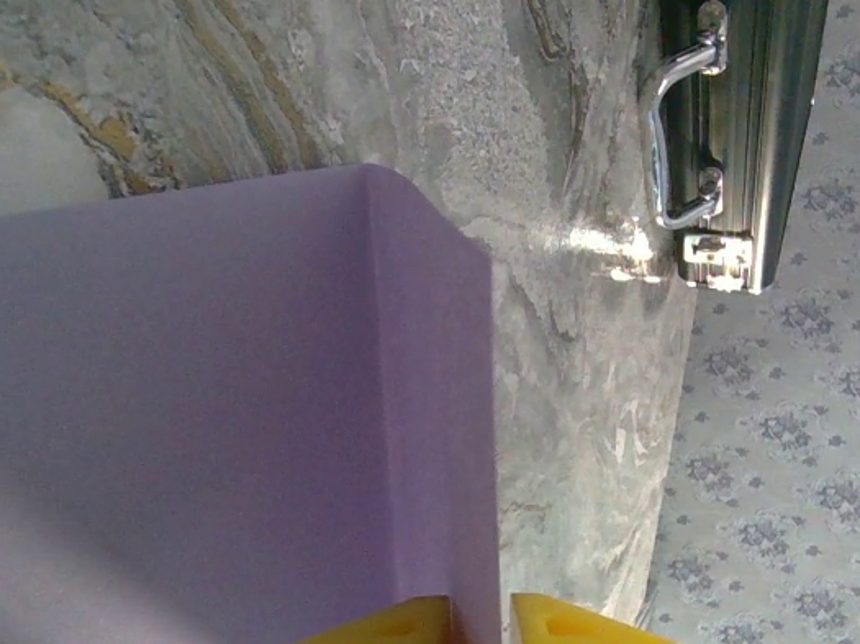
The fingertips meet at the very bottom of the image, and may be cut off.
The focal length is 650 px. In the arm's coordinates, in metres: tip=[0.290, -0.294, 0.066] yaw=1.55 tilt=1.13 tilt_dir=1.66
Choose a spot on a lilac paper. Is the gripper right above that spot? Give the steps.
Lilac paper: pixel (215, 395)
Spot straight below the gripper: (233, 547)
Gap right in the picture ≈ 0.000 m
Gap up in the picture ≈ 0.028 m
Picture right, in the arm's axes = (cos(yaw), sin(yaw)) = (cos(1.55), sin(1.55)) = (0.021, 1.000)
Picture up, in the arm's axes = (-sin(yaw), cos(yaw)) = (-1.000, 0.021)
Move = gap right × picture right + gap up × picture up = 0.000 × (0.021, 1.000) + 0.028 × (-1.000, 0.021) = (-0.028, 0.001) m
Target = tip + move = (0.290, -0.294) + (-0.028, 0.001) = (0.262, -0.293) m
Distance to move = √((-0.028)² + 0.001²) = 0.028 m
Lined up (within 0.02 m)? 0.028 ≥ 0.02, so no
